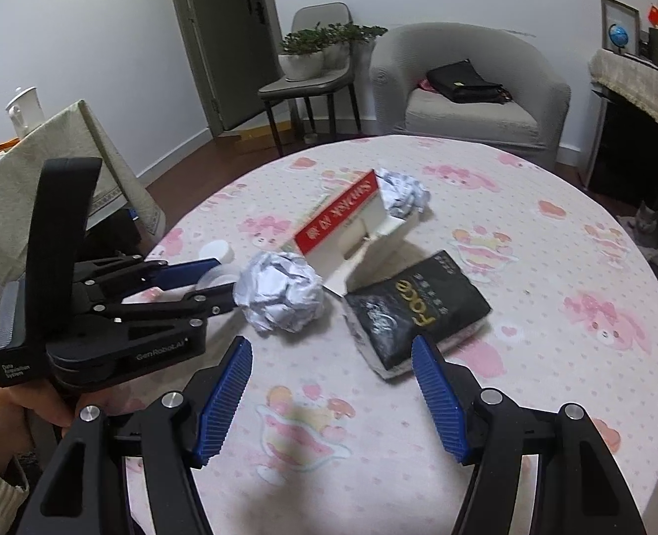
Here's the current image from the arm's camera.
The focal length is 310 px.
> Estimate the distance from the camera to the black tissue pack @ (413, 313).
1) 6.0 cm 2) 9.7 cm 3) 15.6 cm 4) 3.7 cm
3)
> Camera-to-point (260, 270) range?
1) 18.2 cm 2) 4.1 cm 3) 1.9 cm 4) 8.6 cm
1)
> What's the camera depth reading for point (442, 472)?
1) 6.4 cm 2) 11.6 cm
2)
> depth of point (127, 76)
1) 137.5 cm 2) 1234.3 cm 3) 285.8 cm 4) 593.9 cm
1)
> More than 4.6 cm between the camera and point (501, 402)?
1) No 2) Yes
2)
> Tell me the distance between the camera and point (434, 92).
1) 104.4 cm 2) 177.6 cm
1)
